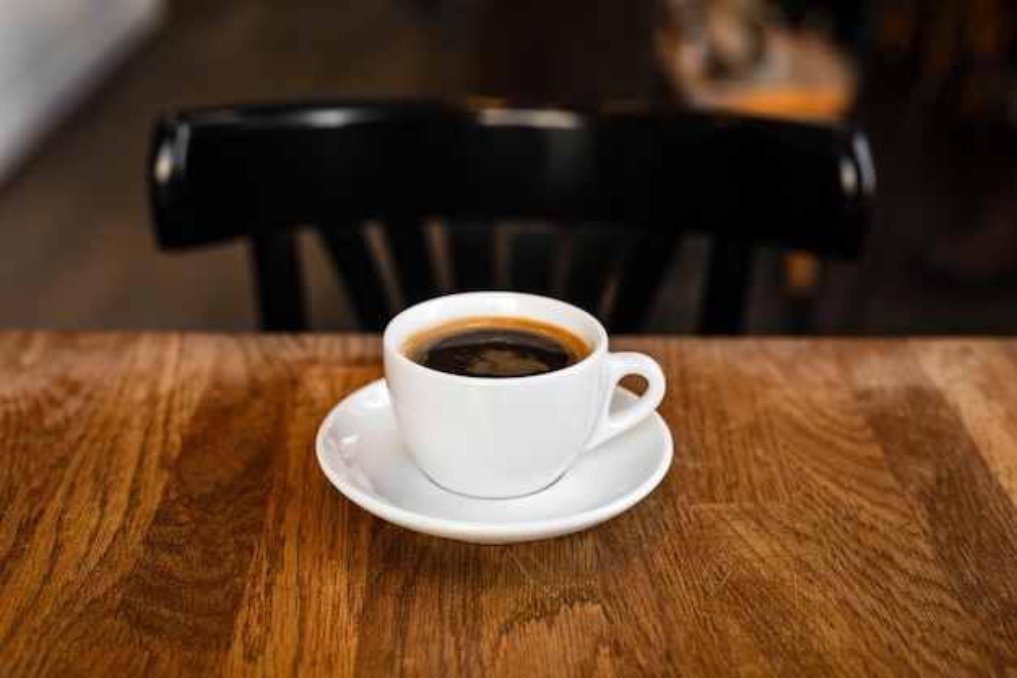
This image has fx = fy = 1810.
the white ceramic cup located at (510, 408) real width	8 cm.
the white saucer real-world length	14 cm.
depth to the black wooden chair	112 cm.
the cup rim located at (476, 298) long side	9 cm.
